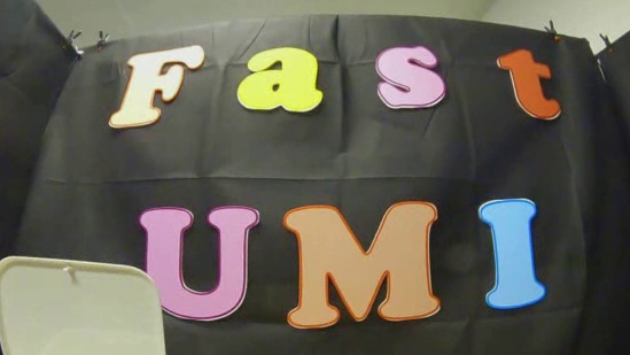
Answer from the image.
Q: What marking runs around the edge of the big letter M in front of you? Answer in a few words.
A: A thin orange outline
Q: Is pixel [581, 174] more than 20 inches from where the picture was taken? Yes or no?
A: Yes
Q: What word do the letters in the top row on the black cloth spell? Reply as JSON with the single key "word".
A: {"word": "Fast"}
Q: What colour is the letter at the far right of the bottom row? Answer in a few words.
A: Light blue
Q: Which is the more distant of pixel [168, 262] and the spot at [78, 338]?
A: pixel [168, 262]
Q: Compute the depth of pixel [243, 87] in camera coordinates. Answer in inches.
A: 38
